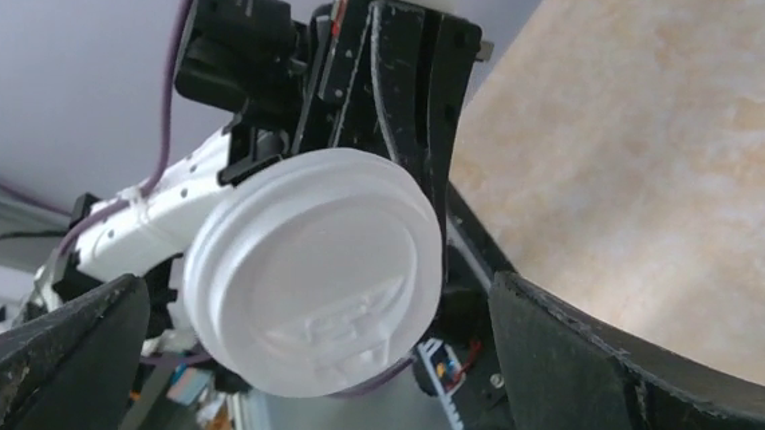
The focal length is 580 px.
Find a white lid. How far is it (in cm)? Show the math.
Location: (311, 259)
Edge pixels: (199, 338), (433, 210)
Apparent size = sqrt((433 - 199)^2 + (338 - 210)^2) = 267 px
True size: about 8.4 cm
Distance from the camera = focal length * true size / apparent size = 580 * 8.4 / 267 = 18.2 cm
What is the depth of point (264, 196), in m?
0.165
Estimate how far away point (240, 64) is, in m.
0.310
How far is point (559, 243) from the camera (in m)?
0.581
